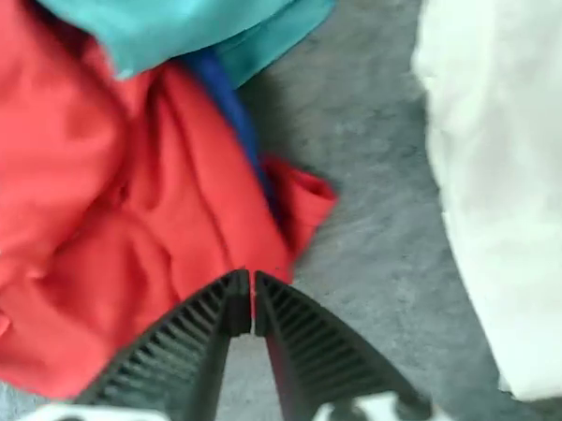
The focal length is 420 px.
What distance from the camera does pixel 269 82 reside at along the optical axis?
0.788ft

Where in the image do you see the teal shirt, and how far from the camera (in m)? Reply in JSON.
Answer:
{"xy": [183, 22], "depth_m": 0.162}

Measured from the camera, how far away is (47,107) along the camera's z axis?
0.162 meters

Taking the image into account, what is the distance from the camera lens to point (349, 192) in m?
0.238

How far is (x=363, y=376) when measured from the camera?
86mm

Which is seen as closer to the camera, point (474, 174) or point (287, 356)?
point (287, 356)

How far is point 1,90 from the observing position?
6.35 inches

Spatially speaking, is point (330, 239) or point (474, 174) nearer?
point (474, 174)

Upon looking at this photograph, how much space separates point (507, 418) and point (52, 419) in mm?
241

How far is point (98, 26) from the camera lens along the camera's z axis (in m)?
0.149

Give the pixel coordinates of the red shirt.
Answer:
[98, 200]

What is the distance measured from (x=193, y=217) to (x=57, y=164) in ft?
0.191

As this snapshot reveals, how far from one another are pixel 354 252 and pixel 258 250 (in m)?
0.067

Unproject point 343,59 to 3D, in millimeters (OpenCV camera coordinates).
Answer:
(34, -83, 232)

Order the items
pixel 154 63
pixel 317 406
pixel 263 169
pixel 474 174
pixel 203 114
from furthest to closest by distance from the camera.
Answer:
1. pixel 263 169
2. pixel 474 174
3. pixel 203 114
4. pixel 154 63
5. pixel 317 406

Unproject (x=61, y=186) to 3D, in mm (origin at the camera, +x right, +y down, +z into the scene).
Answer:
(-85, -9, 163)

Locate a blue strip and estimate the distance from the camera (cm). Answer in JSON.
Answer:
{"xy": [233, 116], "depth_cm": 19.9}

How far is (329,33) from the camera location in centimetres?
23.2

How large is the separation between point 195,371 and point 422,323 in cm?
17.9

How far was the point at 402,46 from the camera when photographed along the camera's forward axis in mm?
226
